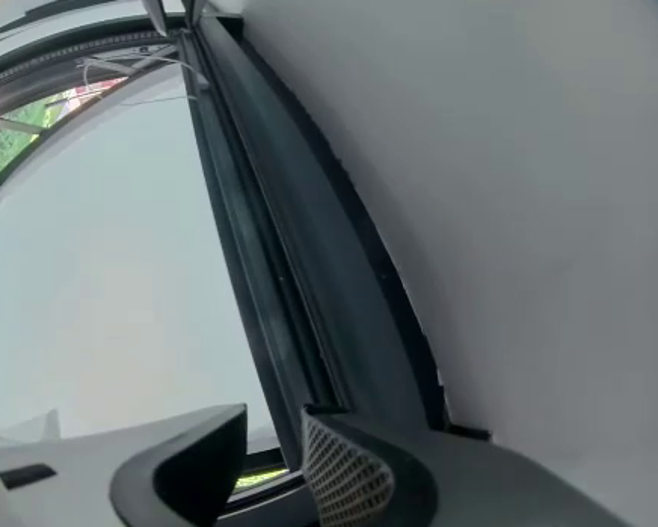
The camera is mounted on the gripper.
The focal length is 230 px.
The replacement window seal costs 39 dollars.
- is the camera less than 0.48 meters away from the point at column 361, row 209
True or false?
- True.
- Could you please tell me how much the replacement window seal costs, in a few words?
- 39 dollars
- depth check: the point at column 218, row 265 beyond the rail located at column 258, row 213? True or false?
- True.
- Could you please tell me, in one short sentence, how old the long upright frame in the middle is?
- I can't tell the frame's age from a photo.
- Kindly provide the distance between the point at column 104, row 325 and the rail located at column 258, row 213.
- 0.289 meters.
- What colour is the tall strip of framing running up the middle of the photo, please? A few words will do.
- Dark grey, nearly black
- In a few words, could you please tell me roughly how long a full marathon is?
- About 42 kilometres
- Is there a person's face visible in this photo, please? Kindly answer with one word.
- No
